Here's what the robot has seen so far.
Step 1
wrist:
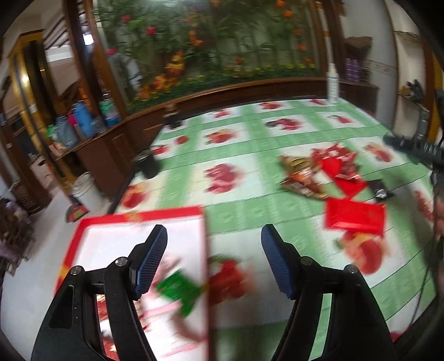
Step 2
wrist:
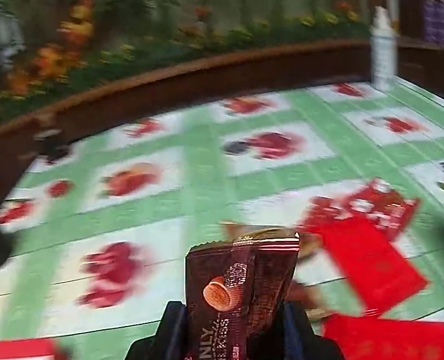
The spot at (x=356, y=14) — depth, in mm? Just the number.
1298
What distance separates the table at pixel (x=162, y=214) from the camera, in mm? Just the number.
376
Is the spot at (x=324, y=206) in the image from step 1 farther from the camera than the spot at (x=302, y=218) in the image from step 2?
No
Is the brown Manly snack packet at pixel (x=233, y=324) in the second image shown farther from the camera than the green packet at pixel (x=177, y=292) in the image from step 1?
No
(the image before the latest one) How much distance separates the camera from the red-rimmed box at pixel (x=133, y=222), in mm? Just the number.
271
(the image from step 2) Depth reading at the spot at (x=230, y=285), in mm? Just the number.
114
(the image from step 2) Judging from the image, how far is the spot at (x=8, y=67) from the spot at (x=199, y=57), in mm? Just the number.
823
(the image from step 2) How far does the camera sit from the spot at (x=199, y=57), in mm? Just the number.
1304
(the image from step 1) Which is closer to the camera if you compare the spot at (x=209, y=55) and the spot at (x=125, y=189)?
spot at (x=125, y=189)
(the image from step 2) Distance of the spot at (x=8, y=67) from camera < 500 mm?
No
